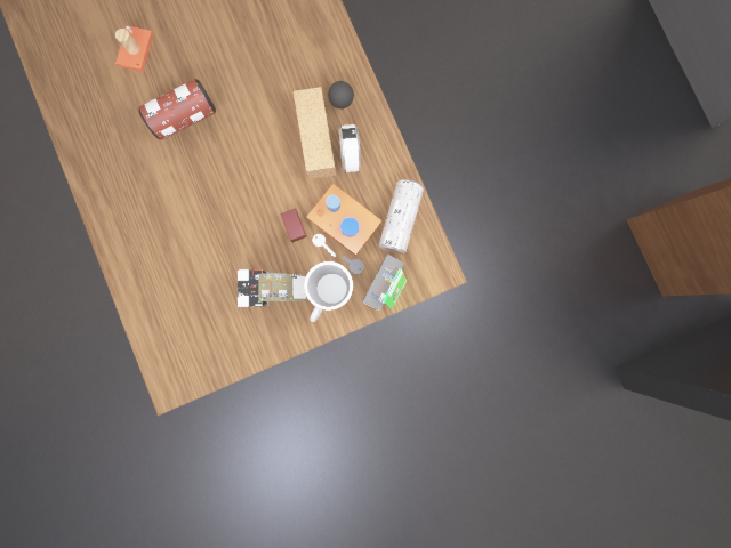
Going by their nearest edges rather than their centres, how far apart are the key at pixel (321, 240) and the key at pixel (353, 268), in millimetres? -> 13
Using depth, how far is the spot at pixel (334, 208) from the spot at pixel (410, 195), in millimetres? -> 143
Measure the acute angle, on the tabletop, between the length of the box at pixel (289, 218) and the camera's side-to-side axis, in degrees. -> 69
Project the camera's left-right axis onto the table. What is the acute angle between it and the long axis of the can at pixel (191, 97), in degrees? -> 29
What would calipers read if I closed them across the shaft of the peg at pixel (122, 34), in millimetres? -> 25
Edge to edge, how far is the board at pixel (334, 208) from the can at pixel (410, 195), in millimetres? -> 8
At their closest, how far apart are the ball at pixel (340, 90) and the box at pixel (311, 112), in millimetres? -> 10
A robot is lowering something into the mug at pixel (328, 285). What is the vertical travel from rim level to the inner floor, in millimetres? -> 105
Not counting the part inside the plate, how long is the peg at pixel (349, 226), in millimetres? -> 10
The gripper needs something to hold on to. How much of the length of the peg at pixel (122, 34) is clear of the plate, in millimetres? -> 41
